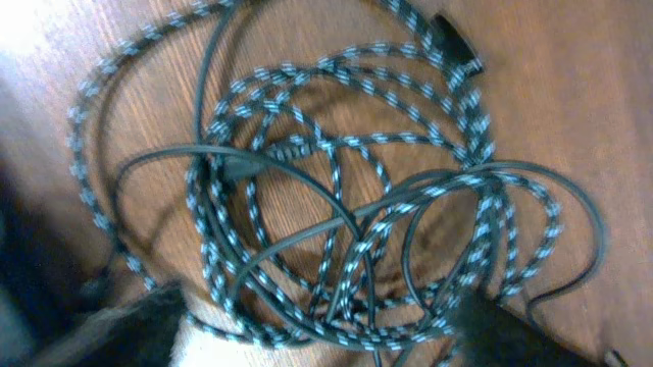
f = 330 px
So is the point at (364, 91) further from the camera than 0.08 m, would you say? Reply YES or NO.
YES
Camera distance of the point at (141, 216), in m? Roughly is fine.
0.15 m
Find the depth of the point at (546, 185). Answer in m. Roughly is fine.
0.19 m
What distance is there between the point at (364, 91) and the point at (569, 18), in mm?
124 mm
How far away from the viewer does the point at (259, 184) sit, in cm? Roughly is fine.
16 cm
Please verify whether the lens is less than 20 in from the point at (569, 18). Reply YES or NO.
YES
